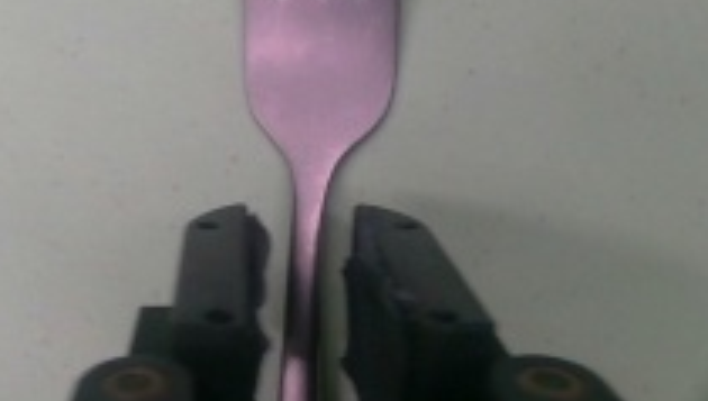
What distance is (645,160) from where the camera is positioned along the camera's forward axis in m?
0.114

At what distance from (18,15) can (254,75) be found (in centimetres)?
4.5

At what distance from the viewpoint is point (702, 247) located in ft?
0.372

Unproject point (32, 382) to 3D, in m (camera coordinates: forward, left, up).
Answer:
(0.125, 0.058, -0.033)

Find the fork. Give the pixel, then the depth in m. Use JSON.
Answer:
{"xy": [318, 38], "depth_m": 0.105}

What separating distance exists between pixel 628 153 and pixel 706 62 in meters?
0.016

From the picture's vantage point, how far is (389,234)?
0.090 metres

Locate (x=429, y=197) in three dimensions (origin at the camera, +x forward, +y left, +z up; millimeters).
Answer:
(117, -11, 0)

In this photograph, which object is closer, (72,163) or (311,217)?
(311,217)

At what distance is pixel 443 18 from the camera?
11.6 cm

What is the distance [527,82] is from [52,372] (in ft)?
0.307

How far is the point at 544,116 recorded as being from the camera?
0.115 m

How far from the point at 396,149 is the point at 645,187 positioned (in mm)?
36

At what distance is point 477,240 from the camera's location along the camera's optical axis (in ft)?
0.383

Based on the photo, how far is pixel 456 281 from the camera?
0.080m

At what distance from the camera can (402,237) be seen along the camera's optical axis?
8.9 centimetres
